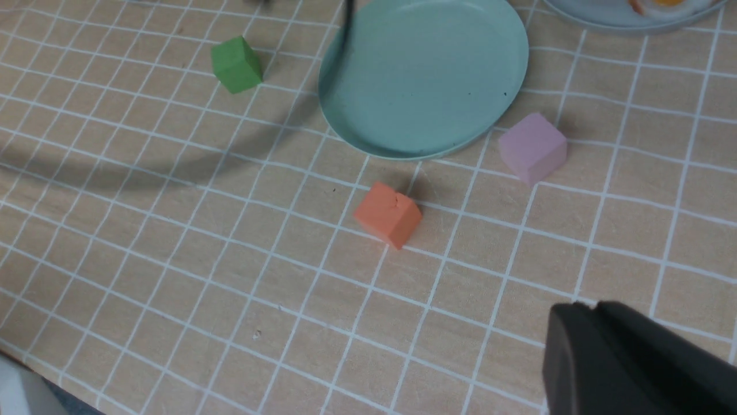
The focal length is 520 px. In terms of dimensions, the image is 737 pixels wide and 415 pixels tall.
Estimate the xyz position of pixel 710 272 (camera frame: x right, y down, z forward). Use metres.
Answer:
(0.217, 0.037, 0.345)

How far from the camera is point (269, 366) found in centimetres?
41.0

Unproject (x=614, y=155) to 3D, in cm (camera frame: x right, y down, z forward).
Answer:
(17.5, -4.6, 39.2)

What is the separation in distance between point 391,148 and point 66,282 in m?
0.34

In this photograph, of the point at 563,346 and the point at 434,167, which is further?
the point at 434,167

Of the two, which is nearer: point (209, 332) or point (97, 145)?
point (209, 332)

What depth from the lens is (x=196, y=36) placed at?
584mm

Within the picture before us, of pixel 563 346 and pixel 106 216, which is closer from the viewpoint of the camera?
pixel 563 346

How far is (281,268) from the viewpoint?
17.33 inches

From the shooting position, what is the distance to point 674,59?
1.344ft

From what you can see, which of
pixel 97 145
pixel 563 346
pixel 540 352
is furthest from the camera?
pixel 97 145

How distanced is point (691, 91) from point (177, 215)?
447mm

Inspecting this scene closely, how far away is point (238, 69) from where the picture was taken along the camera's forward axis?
1.661 ft

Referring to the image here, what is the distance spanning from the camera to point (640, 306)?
1.151 feet

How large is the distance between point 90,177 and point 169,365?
23.7 centimetres

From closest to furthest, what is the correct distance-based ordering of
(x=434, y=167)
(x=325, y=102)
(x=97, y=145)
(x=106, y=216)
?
(x=434, y=167), (x=325, y=102), (x=106, y=216), (x=97, y=145)

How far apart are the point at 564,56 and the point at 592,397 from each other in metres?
0.41

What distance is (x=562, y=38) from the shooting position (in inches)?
17.47

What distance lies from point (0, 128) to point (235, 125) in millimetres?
327

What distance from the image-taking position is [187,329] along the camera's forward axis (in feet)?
1.46

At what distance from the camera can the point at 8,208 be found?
0.57 m

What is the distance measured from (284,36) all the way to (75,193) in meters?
0.27

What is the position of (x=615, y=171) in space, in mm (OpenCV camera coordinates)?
(174, -34, 387)
